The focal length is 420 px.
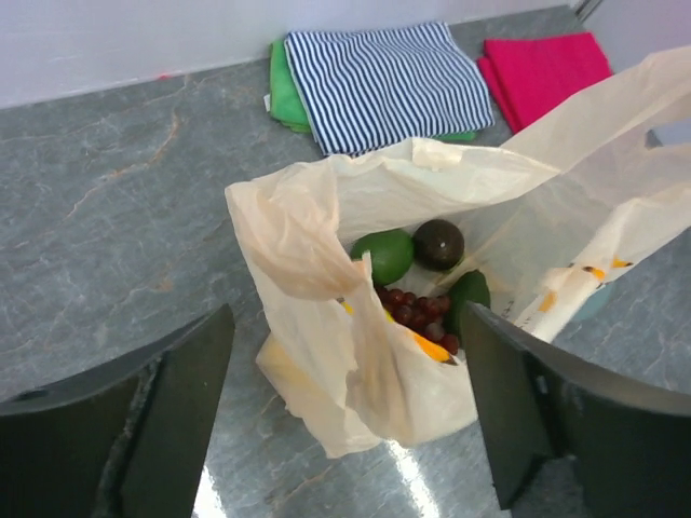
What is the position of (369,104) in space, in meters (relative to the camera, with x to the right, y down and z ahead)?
(0.025, -0.214, 0.578)

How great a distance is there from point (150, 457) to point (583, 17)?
101.6 centimetres

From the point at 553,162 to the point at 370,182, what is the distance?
0.129m

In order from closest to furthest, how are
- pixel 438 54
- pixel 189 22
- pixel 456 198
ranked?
pixel 456 198 → pixel 189 22 → pixel 438 54

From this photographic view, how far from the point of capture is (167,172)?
50.8 centimetres

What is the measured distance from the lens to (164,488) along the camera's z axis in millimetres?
95

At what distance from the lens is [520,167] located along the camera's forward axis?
11.44 inches

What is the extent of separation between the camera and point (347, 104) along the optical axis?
0.569 m

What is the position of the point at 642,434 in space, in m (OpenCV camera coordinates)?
(0.040, 0.024, 0.057)

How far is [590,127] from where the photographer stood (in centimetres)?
27.4

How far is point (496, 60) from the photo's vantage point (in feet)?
2.218

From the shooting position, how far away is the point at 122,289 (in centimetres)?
45.5

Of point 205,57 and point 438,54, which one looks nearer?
point 205,57

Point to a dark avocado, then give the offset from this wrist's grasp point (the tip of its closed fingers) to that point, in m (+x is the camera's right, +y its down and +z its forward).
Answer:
(438, 244), offset (0.091, -0.035, 0.283)

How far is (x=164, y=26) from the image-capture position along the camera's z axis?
486mm

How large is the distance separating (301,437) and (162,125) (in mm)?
408

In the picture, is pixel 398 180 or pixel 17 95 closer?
pixel 398 180

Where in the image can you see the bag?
(324,248)

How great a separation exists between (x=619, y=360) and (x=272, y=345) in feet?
1.557
